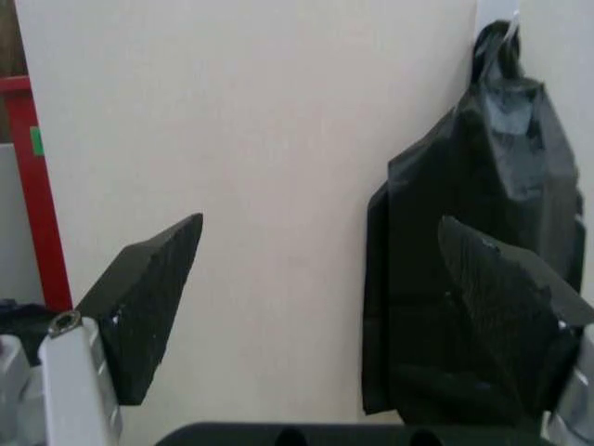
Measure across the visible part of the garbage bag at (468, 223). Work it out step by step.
True size ~ 30.3 cm
Edge pixels: (367, 219), (584, 228)
Size in pixels = sqrt((584 - 367)**2 + (228 - 219)**2) = 217 px
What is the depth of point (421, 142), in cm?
38.3
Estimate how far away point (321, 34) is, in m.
0.386
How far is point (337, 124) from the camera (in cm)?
41.1
